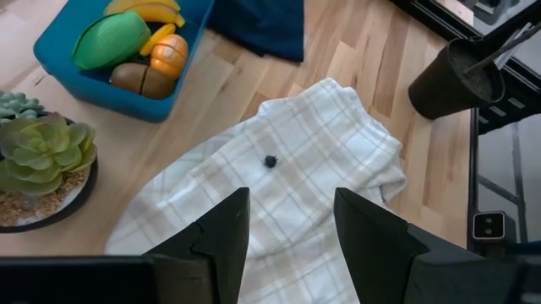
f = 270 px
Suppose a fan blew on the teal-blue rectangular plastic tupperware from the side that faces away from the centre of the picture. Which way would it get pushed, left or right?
right

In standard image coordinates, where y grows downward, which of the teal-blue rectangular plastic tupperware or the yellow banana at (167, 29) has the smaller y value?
the yellow banana

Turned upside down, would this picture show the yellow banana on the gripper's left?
no

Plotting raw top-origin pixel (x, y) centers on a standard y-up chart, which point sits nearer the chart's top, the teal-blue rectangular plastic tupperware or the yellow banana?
the teal-blue rectangular plastic tupperware

